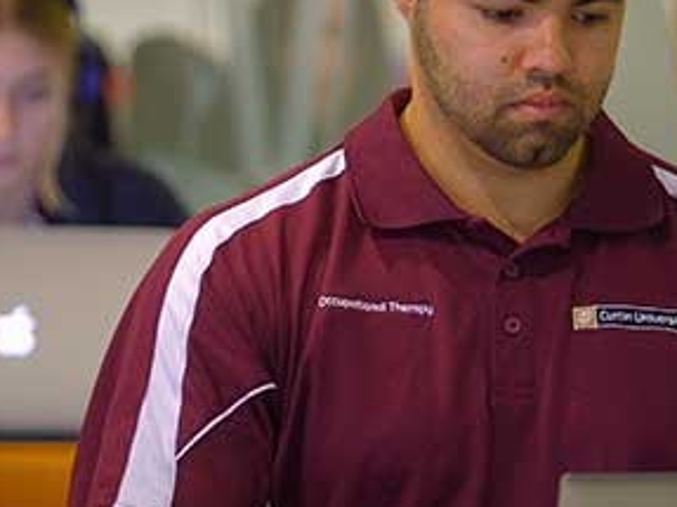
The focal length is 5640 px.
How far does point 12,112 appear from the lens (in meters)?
8.13

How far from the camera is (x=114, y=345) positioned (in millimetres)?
4522

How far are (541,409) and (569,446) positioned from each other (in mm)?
40

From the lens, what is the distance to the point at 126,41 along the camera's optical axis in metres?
11.9

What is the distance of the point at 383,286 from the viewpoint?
177 inches

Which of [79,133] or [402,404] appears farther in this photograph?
[79,133]

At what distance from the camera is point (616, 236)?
4.65 m

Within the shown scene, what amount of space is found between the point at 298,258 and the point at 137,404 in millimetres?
199

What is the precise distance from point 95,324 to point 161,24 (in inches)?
188

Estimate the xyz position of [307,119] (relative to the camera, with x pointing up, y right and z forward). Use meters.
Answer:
(0.23, -0.05, 9.80)

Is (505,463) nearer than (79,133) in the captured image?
Yes

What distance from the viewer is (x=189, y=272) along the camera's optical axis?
4.45 meters

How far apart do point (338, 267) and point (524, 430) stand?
198mm

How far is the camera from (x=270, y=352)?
14.6 ft

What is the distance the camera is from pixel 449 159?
469 centimetres

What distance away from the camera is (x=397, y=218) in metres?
4.56

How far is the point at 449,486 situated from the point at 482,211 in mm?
326

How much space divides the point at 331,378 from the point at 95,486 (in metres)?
0.21

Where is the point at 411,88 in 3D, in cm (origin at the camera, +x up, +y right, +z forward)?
(14, 6, 485)

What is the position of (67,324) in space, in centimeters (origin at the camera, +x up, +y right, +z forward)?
(-8, -32, 670)
